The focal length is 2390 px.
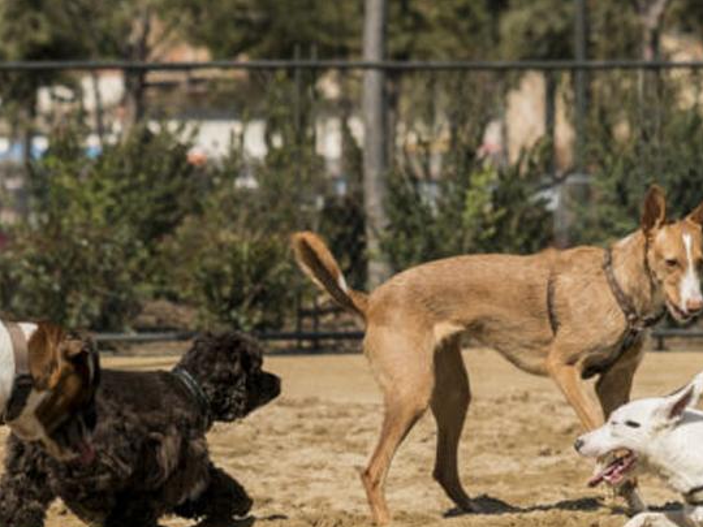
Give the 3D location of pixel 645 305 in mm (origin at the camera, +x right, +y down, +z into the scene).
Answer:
(1415, 201, 11454)

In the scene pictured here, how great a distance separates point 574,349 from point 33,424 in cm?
349

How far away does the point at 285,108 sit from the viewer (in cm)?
2095

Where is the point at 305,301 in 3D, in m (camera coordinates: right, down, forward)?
(-0.41, 0.33, 21.02)

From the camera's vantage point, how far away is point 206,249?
2030 centimetres

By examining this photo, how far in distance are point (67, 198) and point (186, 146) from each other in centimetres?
113

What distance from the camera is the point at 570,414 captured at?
50.8ft

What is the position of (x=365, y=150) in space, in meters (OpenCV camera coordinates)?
(0.12, -1.00, 21.05)

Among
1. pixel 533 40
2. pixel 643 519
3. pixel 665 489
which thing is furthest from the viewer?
pixel 533 40

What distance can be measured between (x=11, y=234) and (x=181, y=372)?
374 inches

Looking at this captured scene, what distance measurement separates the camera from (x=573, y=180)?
2144cm

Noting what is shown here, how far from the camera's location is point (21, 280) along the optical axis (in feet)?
67.2

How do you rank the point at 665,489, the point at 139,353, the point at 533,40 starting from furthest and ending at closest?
1. the point at 533,40
2. the point at 139,353
3. the point at 665,489

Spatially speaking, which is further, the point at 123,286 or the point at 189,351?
the point at 123,286

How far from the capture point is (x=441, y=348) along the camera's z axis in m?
11.5

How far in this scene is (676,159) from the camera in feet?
68.4

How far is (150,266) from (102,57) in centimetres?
2895

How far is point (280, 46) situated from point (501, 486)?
120 ft

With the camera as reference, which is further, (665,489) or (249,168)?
(249,168)

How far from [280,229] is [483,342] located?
9195 millimetres

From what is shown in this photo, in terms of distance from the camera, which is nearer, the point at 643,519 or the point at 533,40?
the point at 643,519

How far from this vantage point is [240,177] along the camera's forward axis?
21.0m

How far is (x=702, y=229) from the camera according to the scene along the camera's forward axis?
1153 cm
